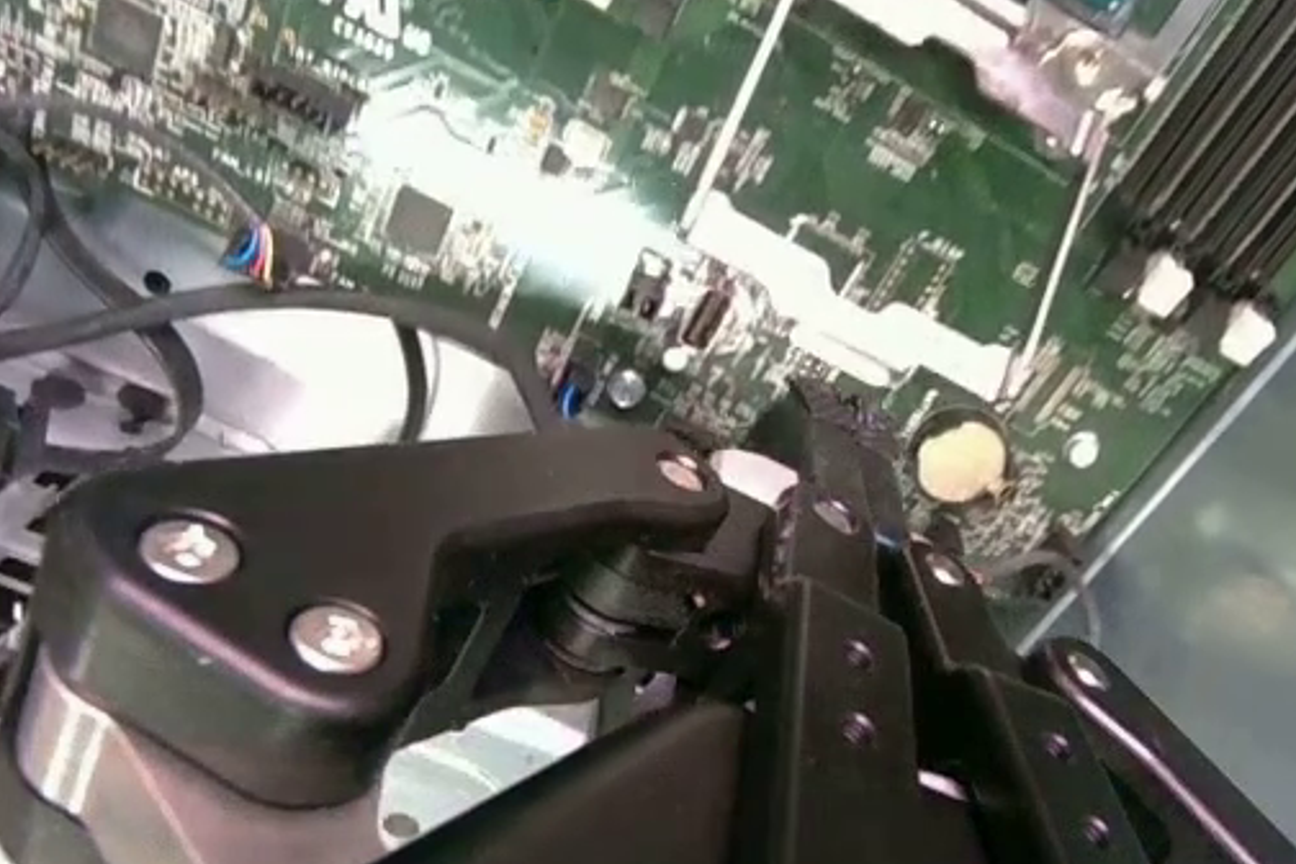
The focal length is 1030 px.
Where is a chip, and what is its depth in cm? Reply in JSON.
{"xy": [127, 34], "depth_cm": 18.3}
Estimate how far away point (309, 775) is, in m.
0.07
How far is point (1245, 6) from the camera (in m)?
0.18
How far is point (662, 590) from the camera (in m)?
0.11
